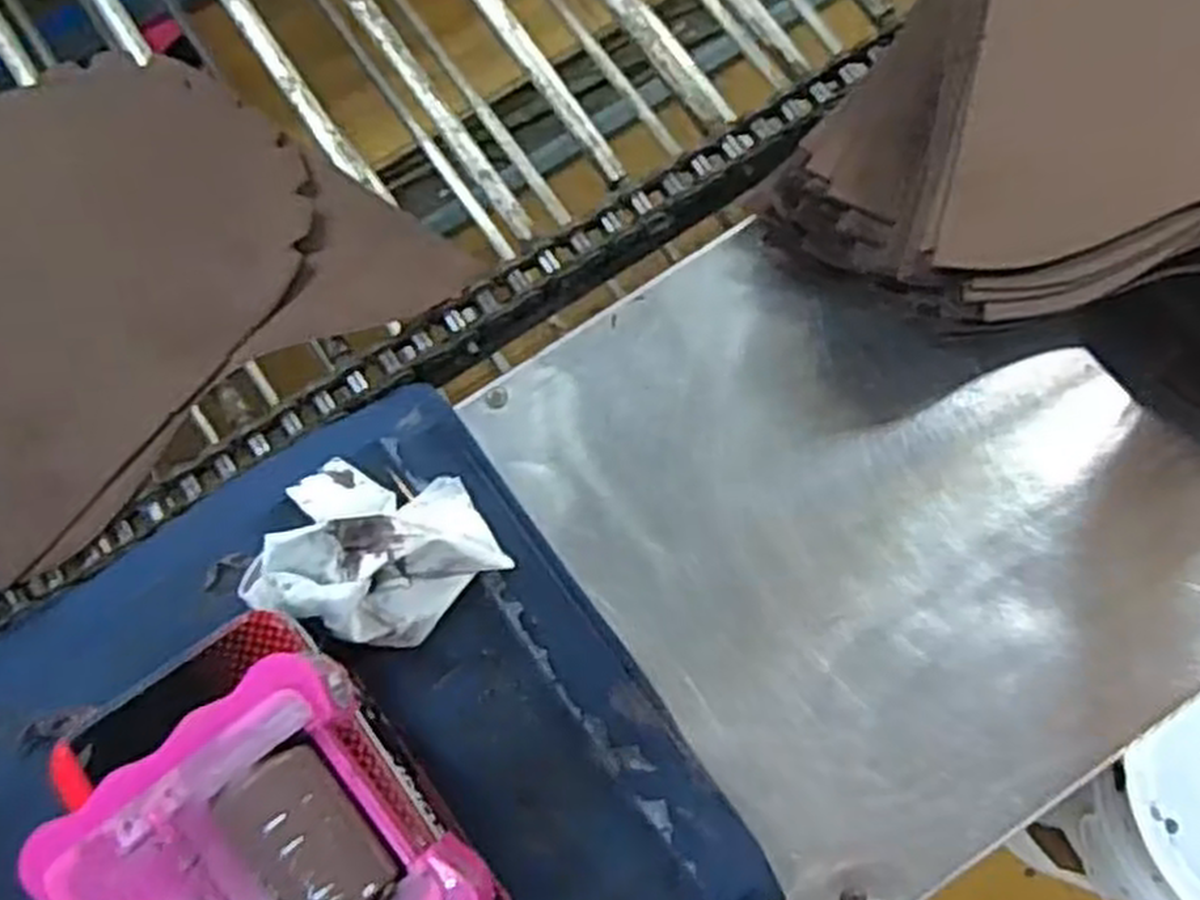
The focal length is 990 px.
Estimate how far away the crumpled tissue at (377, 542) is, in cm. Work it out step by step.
Edge pixels: (247, 568), (514, 568)
True size ≈ 11.6 cm
Size in the image = 514 - 247 = 267 px
Distance = focal length * true size / size in the image = 990 * 11.6 / 267 = 43.0 cm
